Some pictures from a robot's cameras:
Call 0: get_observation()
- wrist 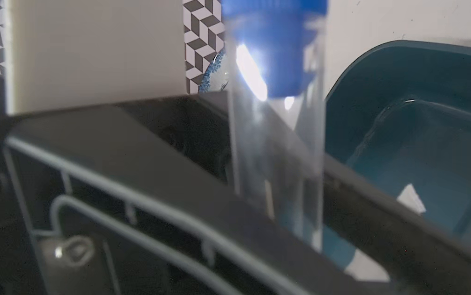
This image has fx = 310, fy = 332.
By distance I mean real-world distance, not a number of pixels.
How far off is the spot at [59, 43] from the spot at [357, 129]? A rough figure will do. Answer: 275 mm.
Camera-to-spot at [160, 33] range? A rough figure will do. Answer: 92 mm.
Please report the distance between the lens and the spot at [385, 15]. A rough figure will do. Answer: 377 mm.
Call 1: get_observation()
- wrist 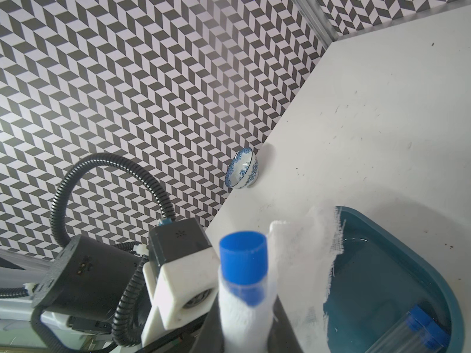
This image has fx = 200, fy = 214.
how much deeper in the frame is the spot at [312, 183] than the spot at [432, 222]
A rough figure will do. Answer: 158 mm.
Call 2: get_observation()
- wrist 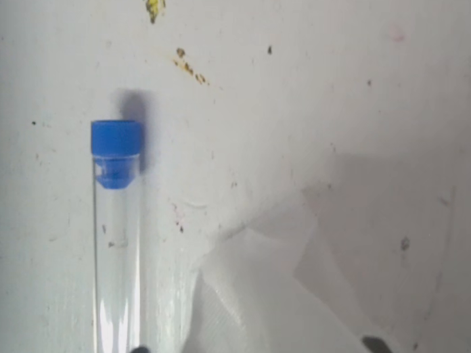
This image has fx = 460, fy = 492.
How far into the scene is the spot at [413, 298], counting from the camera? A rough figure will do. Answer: 110 mm.
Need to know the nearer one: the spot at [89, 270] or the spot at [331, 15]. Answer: The spot at [331, 15].
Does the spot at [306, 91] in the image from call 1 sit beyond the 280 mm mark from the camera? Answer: Yes.
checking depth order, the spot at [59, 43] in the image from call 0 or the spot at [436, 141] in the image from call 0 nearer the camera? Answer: The spot at [59, 43] in the image from call 0.
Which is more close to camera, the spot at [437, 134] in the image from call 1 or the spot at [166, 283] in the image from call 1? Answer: The spot at [166, 283] in the image from call 1.
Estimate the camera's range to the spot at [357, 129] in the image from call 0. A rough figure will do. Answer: 301 mm.
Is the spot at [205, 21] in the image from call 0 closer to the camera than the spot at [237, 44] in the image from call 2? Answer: No.
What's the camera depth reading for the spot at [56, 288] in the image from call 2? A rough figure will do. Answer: 181 mm.
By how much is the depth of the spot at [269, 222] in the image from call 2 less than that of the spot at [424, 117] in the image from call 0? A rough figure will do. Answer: 149 mm.
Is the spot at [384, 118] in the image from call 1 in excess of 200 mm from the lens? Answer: Yes.
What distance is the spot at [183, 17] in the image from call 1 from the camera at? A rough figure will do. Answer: 474 mm.
